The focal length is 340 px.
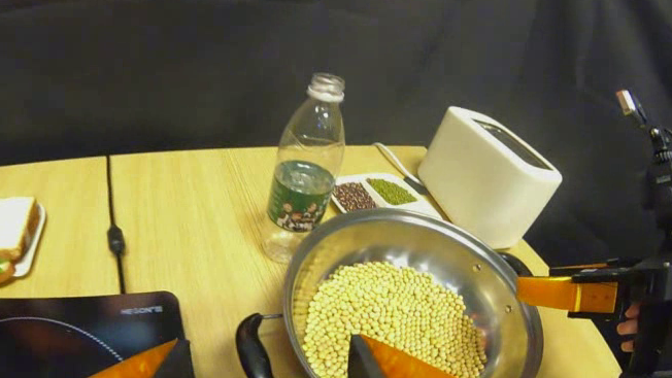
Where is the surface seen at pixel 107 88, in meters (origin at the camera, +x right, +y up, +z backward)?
(-0.360, 0.198, -0.421)

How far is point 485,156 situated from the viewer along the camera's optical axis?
1.511ft

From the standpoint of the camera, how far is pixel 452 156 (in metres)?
0.529

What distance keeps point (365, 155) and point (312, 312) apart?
409 millimetres

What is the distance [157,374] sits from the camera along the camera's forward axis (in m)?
0.091

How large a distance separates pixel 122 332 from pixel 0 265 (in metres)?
0.180

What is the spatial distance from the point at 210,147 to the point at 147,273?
35.9 cm

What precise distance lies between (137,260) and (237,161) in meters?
0.264

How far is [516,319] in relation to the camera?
29.8cm

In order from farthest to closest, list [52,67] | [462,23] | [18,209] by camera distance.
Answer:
[462,23] → [52,67] → [18,209]

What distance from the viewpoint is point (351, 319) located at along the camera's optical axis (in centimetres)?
30.7

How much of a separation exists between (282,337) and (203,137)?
17.53 inches

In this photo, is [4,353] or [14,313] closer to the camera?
[4,353]

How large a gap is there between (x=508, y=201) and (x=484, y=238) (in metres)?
0.084

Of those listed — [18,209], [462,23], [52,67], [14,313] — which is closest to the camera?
[14,313]

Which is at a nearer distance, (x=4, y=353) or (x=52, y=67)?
(x=4, y=353)

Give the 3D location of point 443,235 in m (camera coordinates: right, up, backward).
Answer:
(0.129, -0.060, -0.373)

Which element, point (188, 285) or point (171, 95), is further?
point (171, 95)

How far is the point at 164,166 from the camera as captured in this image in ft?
1.508

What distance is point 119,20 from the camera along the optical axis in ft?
1.169

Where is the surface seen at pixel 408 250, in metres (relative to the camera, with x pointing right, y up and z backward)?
(0.089, -0.082, -0.384)

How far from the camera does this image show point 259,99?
573 mm

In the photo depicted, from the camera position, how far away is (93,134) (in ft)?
1.505
